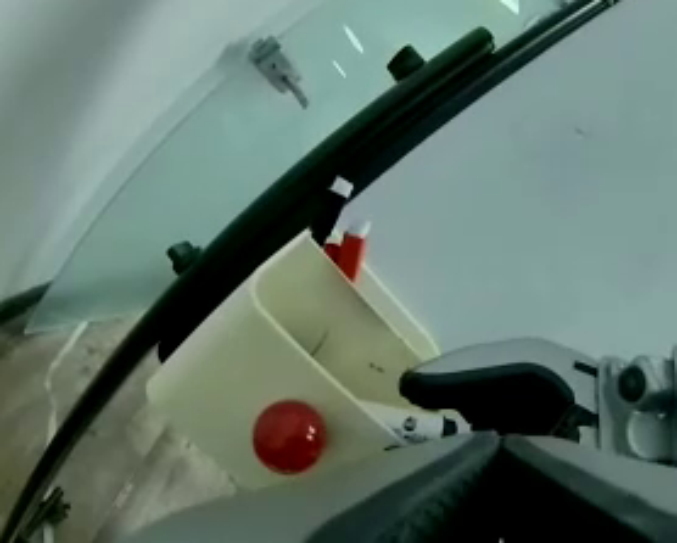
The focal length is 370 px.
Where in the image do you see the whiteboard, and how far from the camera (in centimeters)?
(648, 166), 20.7 centimeters

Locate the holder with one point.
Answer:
[308, 351]

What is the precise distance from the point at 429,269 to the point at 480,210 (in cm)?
5.4

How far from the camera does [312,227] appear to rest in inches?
7.91

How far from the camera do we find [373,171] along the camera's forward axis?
23.6 centimetres

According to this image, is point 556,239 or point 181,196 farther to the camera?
point 181,196

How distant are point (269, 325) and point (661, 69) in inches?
12.90

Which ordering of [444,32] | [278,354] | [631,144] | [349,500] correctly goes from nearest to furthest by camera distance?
[349,500]
[278,354]
[631,144]
[444,32]

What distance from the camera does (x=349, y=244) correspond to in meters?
0.20

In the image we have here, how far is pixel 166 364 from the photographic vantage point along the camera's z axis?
179 millimetres

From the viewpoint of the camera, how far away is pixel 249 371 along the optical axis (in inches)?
6.56

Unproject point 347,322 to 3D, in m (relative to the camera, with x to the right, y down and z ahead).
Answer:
(0.004, 0.028, 0.208)

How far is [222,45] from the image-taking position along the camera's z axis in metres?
0.68

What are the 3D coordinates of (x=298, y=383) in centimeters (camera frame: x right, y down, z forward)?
(-1.9, 4.8, 16.6)

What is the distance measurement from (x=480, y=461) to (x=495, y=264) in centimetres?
17.6

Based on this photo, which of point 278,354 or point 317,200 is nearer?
point 278,354

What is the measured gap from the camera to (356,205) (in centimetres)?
24.4

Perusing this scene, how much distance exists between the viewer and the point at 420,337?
0.831 ft

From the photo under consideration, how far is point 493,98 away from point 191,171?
75.7cm
